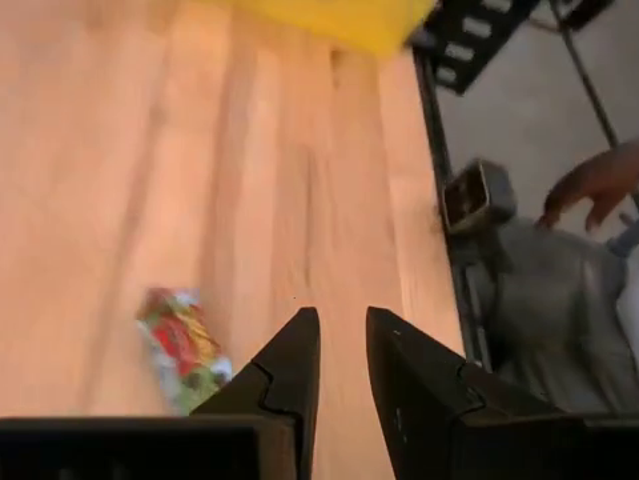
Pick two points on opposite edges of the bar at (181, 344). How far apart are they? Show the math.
True span ≈ 3.3 cm
Edge pixels: (152, 360), (208, 330)
Apparent span = √((208 - 152)² + (360 - 330)²) = 64 px
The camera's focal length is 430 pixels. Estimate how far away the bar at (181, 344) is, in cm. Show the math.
Distance = focal length × true span / apparent span = 430 × 3.3 / 64 = 22.2 cm
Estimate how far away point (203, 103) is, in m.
0.326
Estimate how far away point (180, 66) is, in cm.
33.6
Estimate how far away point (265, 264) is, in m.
0.280
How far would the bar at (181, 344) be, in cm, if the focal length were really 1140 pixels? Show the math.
Distance = focal length × true span / apparent span = 1140 × 3.3 / 64 = 58.8 cm
